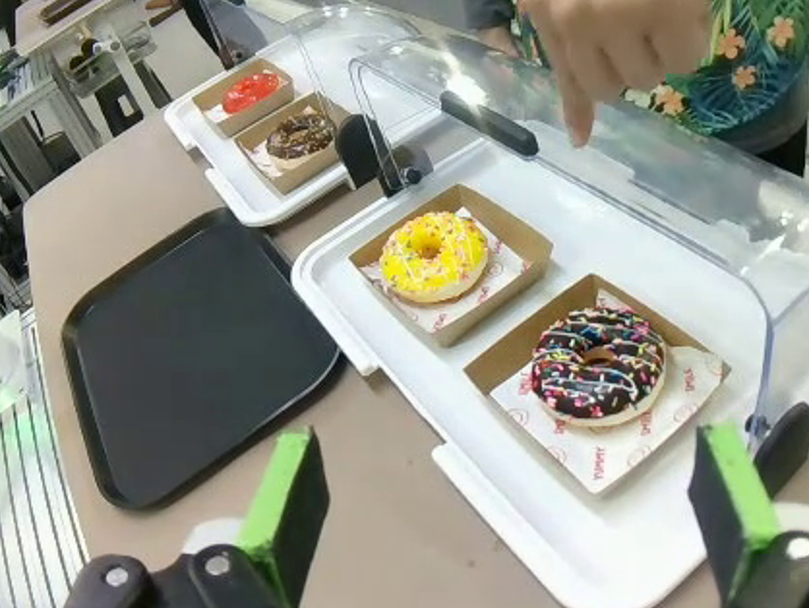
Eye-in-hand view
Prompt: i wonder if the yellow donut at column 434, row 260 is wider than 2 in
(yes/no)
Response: Yes.

